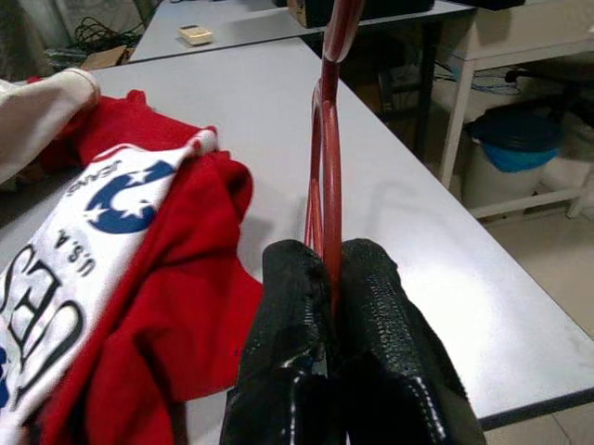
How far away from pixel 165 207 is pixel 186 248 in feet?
0.08

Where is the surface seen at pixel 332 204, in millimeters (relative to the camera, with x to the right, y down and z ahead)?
(9, -3, 84)

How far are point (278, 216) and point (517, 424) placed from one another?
7.70 inches

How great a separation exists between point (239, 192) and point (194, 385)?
10.7 centimetres

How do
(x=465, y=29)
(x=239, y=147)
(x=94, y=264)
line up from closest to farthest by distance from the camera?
(x=94, y=264) < (x=239, y=147) < (x=465, y=29)

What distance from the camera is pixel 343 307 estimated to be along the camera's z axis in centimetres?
7.4

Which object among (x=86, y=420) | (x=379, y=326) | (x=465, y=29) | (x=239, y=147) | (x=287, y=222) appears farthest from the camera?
(x=465, y=29)

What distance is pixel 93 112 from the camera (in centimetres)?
38.2

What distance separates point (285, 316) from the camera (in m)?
0.06

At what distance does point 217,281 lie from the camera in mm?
199

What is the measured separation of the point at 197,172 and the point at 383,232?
141 mm

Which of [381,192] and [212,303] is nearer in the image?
[212,303]

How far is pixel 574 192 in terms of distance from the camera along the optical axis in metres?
1.25

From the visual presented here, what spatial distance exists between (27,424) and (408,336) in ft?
0.48

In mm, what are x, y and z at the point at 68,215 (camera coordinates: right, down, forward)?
(-115, -2, 191)

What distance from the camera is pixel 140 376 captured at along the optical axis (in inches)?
5.74

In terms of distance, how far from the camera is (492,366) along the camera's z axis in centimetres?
18.6

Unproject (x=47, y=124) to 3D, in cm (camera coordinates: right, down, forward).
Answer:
(-22.2, -8.6, 33.7)

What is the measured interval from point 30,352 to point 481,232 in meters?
0.27

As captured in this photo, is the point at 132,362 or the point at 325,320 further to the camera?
the point at 132,362

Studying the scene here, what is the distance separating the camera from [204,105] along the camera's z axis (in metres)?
0.50

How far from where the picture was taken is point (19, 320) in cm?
17.7

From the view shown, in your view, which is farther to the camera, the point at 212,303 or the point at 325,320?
the point at 212,303
